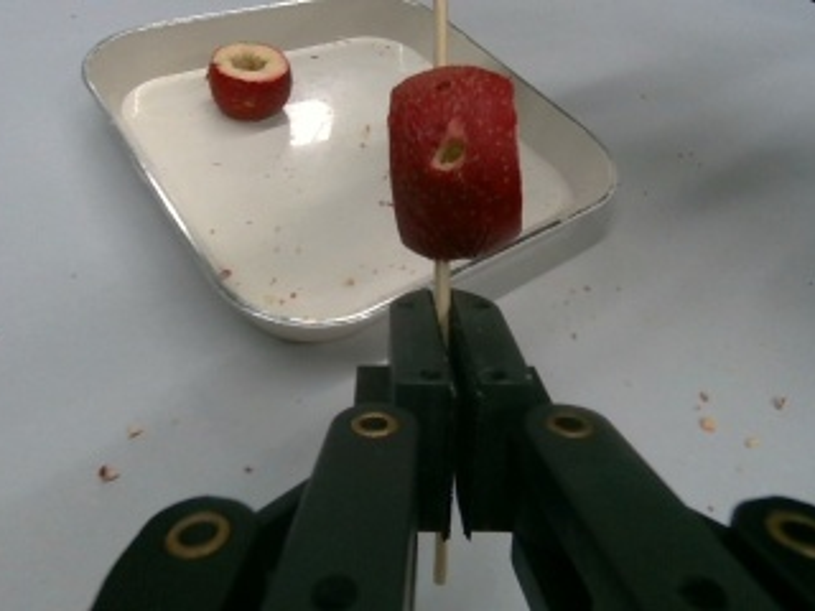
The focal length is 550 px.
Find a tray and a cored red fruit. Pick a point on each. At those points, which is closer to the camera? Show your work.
Tray: pixel (271, 187), depth ≈ 18.6 cm
Cored red fruit: pixel (454, 169), depth ≈ 8.0 cm
Compare the depths: 8.0 < 18.6
Closer to the camera: cored red fruit
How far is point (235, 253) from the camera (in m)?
0.167
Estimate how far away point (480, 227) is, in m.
0.086
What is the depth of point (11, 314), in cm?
14.6
